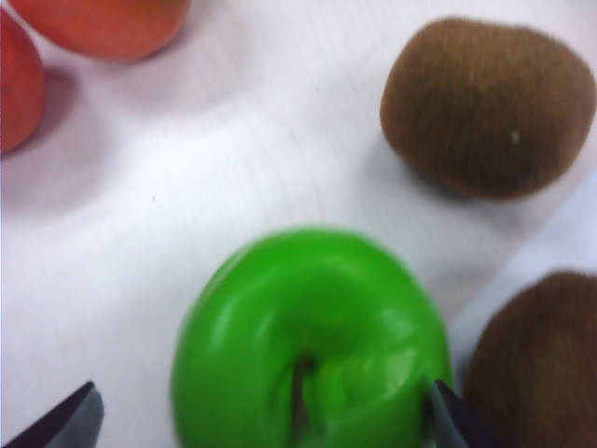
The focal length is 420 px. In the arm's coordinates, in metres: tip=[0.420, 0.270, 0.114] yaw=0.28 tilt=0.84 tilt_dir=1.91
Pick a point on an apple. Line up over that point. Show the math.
Apple: at (313, 341)
Going straight down, the gripper lands at: (267, 385)
Offset right in the image: about 0.011 m
Offset up in the image: about 0.010 m
Image right, in the arm's axes = (cos(yaw), sin(yaw)) = (cos(0.28), sin(0.28)) = (0.961, 0.276)
Image up, in the arm's axes = (-sin(yaw), cos(yaw)) = (-0.276, 0.961)
Move = offset right * image right + offset up * image up = 0.011 * (0.961, 0.276) + 0.010 * (-0.276, 0.961) = (0.008, 0.013) m
Goal = tip + move = (0.420, 0.270) + (0.008, 0.013) = (0.428, 0.283) m
Length of the move = sqrt(0.008^2 + 0.013^2) = 0.015 m
Already lined up (within 0.02 m)? 0.015 < 0.02, so yes
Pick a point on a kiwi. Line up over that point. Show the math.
Kiwi: at (489, 106)
Going straight down, the gripper lands at: (267, 385)
Offset right in the image: about 0.064 m
Offset up in the image: about 0.082 m
Image right, in the arm's axes = (cos(yaw), sin(yaw)) = (cos(0.28), sin(0.28)) = (0.961, 0.276)
Image up, in the arm's axes = (-sin(yaw), cos(yaw)) = (-0.276, 0.961)
Move = offset right * image right + offset up * image up = 0.064 * (0.961, 0.276) + 0.082 * (-0.276, 0.961) = (0.039, 0.096) m
Goal = tip + move = (0.420, 0.270) + (0.039, 0.096) = (0.459, 0.366) m
Length of the move = sqrt(0.039^2 + 0.096^2) = 0.104 m
Already lined up (within 0.02 m)? 0.104 >= 0.02, so no
